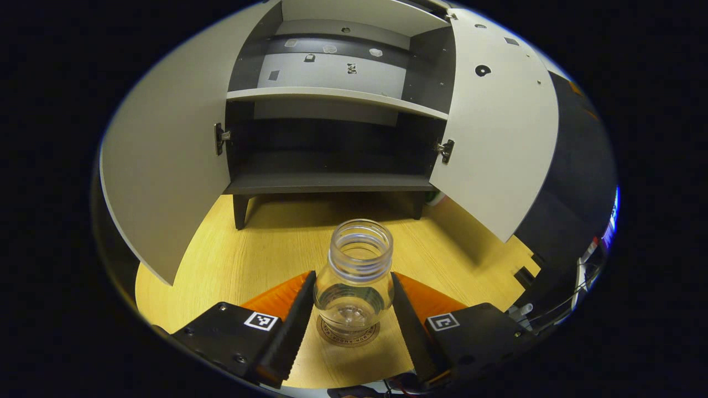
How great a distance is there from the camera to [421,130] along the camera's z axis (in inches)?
15.85

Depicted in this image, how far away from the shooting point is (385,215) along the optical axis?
1.438 ft

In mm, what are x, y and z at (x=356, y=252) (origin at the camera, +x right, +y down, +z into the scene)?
(2, 40, 117)

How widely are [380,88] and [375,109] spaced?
9.3cm

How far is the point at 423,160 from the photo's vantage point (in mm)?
404

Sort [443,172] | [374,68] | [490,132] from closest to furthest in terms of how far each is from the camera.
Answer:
[490,132]
[443,172]
[374,68]

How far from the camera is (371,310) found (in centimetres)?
10.7

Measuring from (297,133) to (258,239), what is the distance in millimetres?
356

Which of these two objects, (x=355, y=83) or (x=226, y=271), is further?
(x=355, y=83)

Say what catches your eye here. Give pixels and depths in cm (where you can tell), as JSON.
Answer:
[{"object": "coaster", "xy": [348, 334]}, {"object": "open cabinet", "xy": [332, 132], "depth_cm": 50.3}, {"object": "bottle", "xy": [354, 282], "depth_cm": 10.6}]

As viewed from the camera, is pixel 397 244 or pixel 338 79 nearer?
pixel 397 244

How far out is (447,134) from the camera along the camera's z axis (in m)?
0.307

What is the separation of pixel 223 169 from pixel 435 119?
447mm

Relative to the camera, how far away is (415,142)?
434mm

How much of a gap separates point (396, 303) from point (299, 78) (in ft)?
2.003

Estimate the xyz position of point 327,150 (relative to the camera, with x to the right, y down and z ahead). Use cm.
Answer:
(-7.8, -17.7, 51.0)

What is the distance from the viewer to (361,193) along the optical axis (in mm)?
520

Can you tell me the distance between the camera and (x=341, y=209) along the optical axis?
1.440 ft
